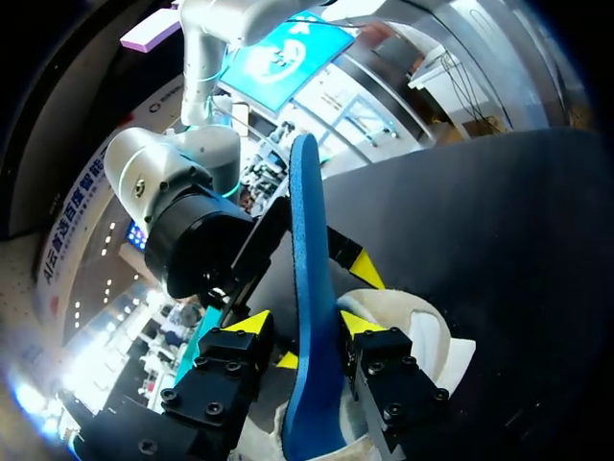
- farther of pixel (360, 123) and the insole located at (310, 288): pixel (360, 123)
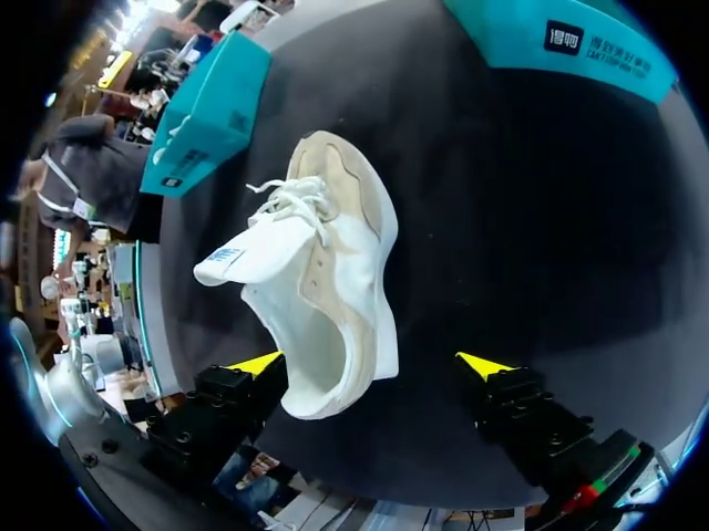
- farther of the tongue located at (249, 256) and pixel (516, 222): pixel (516, 222)
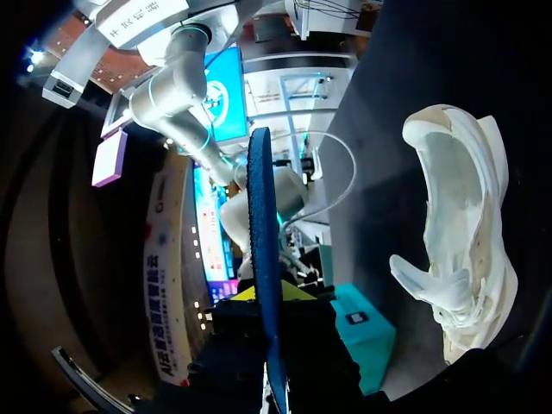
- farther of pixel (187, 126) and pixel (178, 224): pixel (178, 224)
